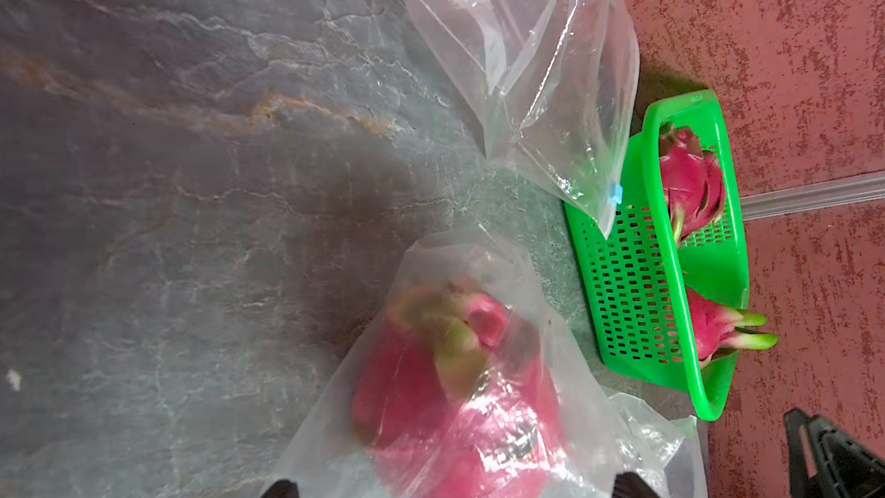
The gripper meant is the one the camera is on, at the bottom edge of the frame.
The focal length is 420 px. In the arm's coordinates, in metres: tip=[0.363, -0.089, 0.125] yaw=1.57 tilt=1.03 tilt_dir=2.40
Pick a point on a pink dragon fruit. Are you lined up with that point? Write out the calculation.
Pink dragon fruit: at (455, 411)
Spot straight below the gripper: (247, 436)
Offset right in the image ≈ 0.035 m
Offset up in the image ≈ 0.012 m
Image right, in the arm's axes = (cos(yaw), sin(yaw)) = (cos(1.57), sin(1.57)) = (0.001, 1.000)
Image up, in the arm's axes = (-sin(yaw), cos(yaw)) = (-1.000, 0.001)
Move = offset right · image right + offset up · image up = 0.035 · (0.001, 1.000) + 0.012 · (-1.000, 0.001) = (-0.012, 0.035) m
Goal = tip + move = (0.363, -0.089) + (-0.012, 0.035) = (0.351, -0.054) m
Distance to move = √((-0.012)² + 0.035²) = 0.037 m
Lined up (within 0.02 m)? 0.037 ≥ 0.02, so no
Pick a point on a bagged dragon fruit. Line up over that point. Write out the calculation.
Bagged dragon fruit: at (458, 452)
Spot straight below the gripper: (247, 436)
Offset right in the image ≈ 0.041 m
Offset up in the image ≈ -0.002 m
Image right, in the arm's axes = (cos(yaw), sin(yaw)) = (cos(1.57), sin(1.57)) = (0.001, 1.000)
Image up, in the arm's axes = (-sin(yaw), cos(yaw)) = (-1.000, 0.001)
Move = offset right · image right + offset up · image up = 0.041 · (0.001, 1.000) + (-0.002) · (-1.000, 0.001) = (0.002, 0.041) m
Goal = tip + move = (0.363, -0.089) + (0.002, 0.041) = (0.365, -0.048) m
Distance to move = √(0.002² + 0.041²) = 0.041 m
Lined up to begin with (within 0.02 m)? 0.041 ≥ 0.02, so no
